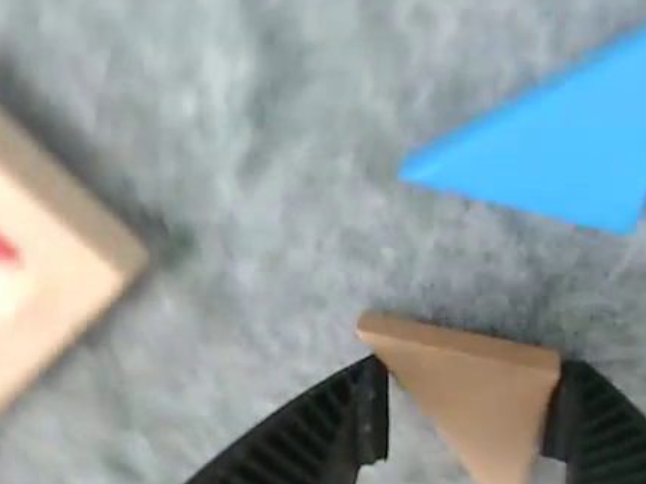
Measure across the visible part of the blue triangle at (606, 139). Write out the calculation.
Real size ≈ 2.1 cm
Edges: (567, 71), (644, 205)
Size in the image = √((644 − 567)² + (205 − 71)²) = 155 px
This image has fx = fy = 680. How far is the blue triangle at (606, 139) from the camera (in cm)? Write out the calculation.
Distance = focal length × real size / size in the image = 680 × 2.1 / 155 = 9.2 cm
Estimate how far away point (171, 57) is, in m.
0.099
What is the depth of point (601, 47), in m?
0.093
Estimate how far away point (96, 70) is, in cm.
10.1
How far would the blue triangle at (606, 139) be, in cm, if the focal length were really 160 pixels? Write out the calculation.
Distance = focal length × real size / size in the image = 160 × 2.1 / 155 = 2.2 cm
